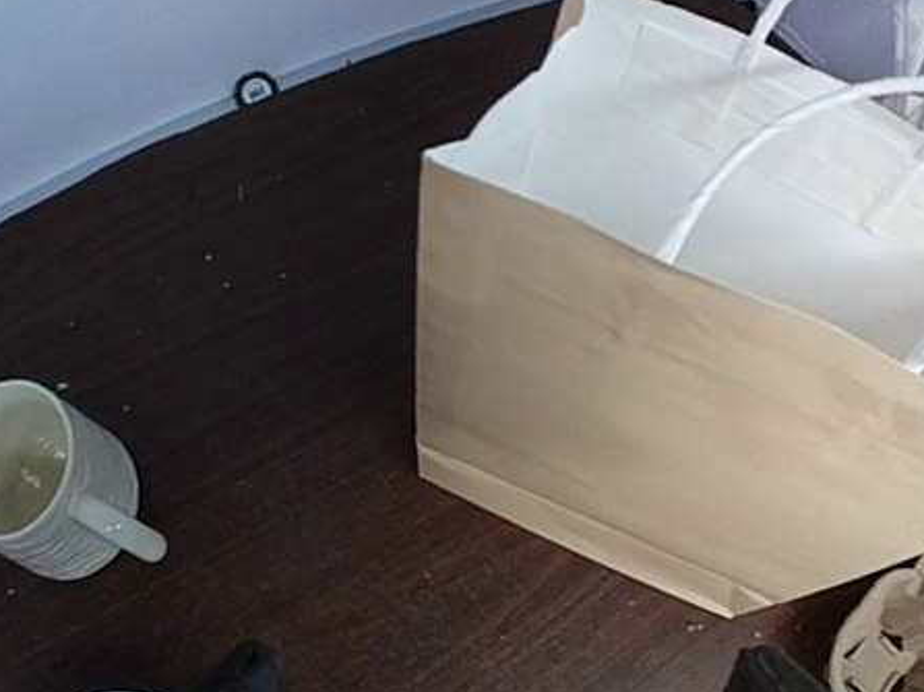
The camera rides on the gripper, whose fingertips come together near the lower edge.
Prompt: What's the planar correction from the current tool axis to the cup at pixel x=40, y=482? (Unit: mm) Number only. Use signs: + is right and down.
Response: [-291, 151]

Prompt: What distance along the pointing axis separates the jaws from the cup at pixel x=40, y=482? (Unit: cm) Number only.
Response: 22.3

